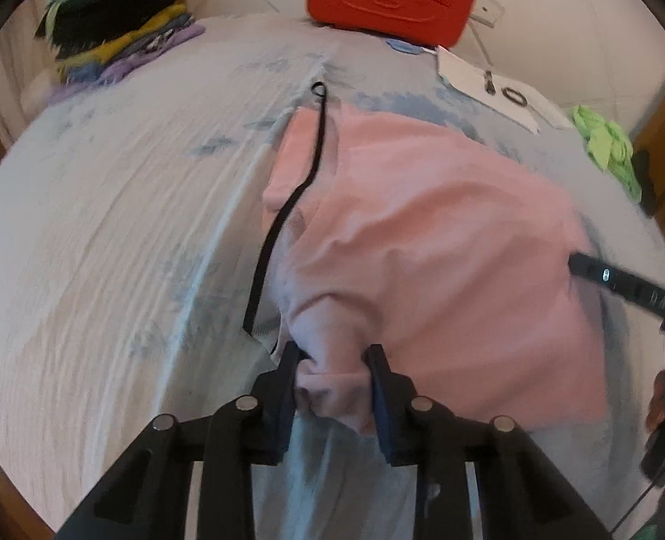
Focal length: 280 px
<question>Tell me the distance from the viewpoint to point [195, 303]. A rough figure will do.</question>
<answer>130 mm</answer>
<question>Point [443, 188] vs point [313, 511], which is nearer the lens?</question>
<answer>Point [313, 511]</answer>
<question>Based on this photo, what's the distance between point [195, 303] and point [387, 468]? A rough figure will do.</question>
<answer>125 mm</answer>
<question>Point [266, 155] nearer to the lens than point [471, 372]?</question>
<answer>No</answer>
<question>Report the depth value at point [355, 291]. A rough figure will do.</question>
<answer>115 mm</answer>
<question>From this vantage point, how far off is point [387, 468]? A rough figure will do.</question>
<answer>105 mm</answer>
